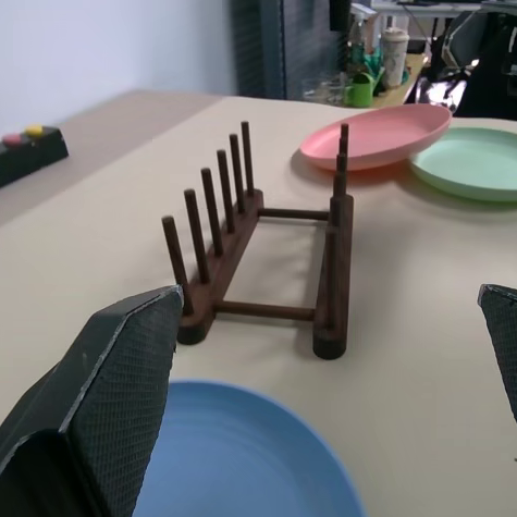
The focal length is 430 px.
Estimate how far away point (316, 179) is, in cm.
51.1
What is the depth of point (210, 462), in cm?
21.9
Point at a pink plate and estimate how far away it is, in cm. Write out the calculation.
Position in the image: (386, 135)
Edge pixels: (305, 155), (450, 119)
Size in pixels = sqrt((450 - 305)**2 + (155 - 119)**2) = 149 px
True size ~ 18.8 cm
Depth = focal length * true size / size in pixels = 430 * 18.8 / 149 = 54.3 cm
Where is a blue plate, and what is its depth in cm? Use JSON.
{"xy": [234, 457], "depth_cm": 22.0}
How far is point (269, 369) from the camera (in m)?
0.276
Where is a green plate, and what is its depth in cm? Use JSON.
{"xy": [477, 163], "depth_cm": 52.8}
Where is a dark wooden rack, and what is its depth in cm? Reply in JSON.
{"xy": [206, 291], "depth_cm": 32.4}
